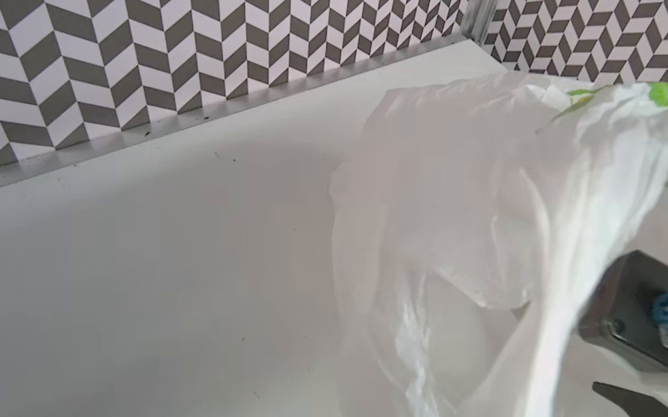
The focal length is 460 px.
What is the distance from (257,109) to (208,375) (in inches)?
10.08

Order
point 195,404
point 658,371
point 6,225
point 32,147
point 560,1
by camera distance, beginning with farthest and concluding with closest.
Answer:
point 560,1
point 32,147
point 6,225
point 195,404
point 658,371

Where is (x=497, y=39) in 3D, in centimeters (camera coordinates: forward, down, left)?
(67.5, -25.2, -26.4)

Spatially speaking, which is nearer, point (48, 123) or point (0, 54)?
point (0, 54)

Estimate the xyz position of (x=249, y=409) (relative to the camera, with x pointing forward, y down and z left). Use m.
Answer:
(0.320, 0.122, 0.049)

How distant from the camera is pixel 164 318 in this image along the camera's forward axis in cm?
35.2

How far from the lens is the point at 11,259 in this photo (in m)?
0.370

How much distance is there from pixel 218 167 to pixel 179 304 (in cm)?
12.6

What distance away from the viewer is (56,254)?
0.375m

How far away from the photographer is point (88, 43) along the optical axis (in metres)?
0.393

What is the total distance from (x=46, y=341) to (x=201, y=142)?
18.8cm

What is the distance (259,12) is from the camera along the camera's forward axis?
18.04 inches

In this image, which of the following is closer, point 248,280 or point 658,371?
point 658,371

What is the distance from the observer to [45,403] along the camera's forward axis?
316 millimetres

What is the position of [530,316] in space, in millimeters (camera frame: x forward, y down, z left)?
(84, 20, -39)

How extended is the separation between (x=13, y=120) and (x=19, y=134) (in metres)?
0.012

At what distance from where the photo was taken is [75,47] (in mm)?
390

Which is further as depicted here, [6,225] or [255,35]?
[255,35]

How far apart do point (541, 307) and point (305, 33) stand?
470 millimetres

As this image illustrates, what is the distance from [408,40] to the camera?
62.1 cm

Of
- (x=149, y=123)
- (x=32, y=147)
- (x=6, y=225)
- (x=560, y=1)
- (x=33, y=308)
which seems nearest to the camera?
(x=33, y=308)

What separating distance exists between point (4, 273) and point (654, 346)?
391 mm

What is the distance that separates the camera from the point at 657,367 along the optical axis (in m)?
0.136
